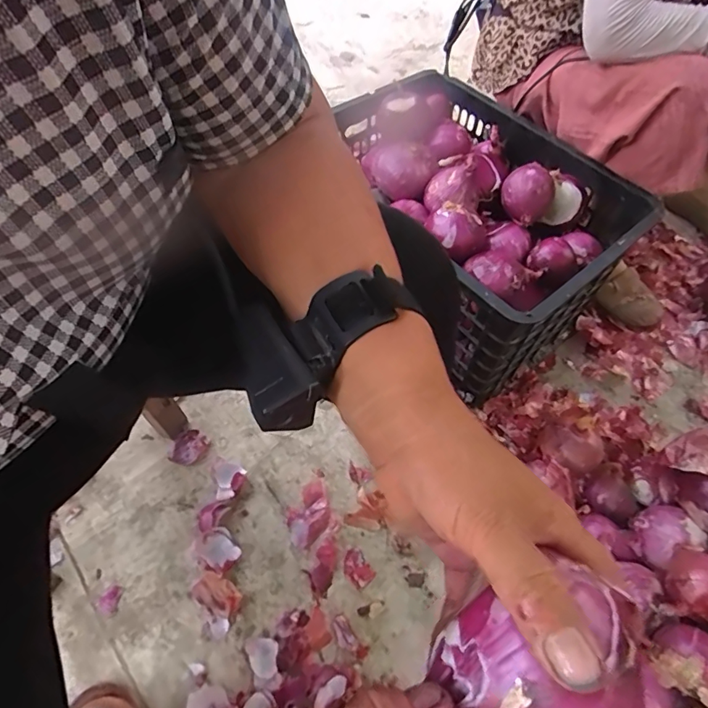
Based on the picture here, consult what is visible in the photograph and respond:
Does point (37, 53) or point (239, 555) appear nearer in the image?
point (37, 53)

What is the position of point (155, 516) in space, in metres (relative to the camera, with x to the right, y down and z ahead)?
(-0.281, 0.231, 0.697)

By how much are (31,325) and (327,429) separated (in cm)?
56.2

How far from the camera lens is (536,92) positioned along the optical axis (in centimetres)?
75.2

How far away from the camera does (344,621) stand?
2.040 ft

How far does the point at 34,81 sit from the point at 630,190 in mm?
724

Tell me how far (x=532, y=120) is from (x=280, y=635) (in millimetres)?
878

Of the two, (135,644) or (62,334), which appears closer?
(62,334)

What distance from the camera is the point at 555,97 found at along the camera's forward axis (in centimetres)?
72.0

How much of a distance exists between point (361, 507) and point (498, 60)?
0.789 meters

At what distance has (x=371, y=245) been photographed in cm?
26.9

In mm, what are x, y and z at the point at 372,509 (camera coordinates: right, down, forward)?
(29, 227, 699)

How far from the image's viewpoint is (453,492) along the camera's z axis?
0.190 metres

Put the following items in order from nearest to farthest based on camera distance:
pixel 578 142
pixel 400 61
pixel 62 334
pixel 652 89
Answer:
pixel 62 334 → pixel 652 89 → pixel 578 142 → pixel 400 61

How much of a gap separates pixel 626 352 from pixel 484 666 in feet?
2.664

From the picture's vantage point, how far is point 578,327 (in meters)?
0.859

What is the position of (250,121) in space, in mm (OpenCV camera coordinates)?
(-59, -134, 269)

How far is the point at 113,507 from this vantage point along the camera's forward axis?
2.303 ft

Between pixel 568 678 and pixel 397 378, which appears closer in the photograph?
pixel 568 678

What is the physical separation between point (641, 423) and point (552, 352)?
183mm

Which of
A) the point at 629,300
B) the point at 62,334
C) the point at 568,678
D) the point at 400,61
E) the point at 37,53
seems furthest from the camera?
the point at 400,61

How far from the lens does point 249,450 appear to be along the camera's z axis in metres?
0.749

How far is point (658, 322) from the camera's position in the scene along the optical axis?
2.780 feet
